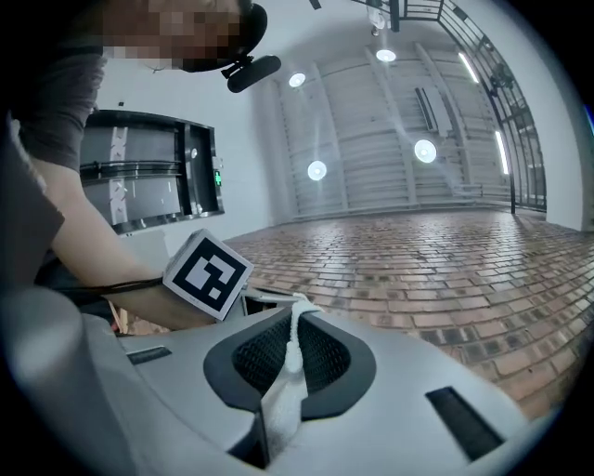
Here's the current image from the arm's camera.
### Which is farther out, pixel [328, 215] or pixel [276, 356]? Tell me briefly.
Farther: pixel [328, 215]

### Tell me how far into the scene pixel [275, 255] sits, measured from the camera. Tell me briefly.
The camera is 1.13 metres from pixel [275, 255].

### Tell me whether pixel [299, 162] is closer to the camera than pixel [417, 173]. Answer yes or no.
No

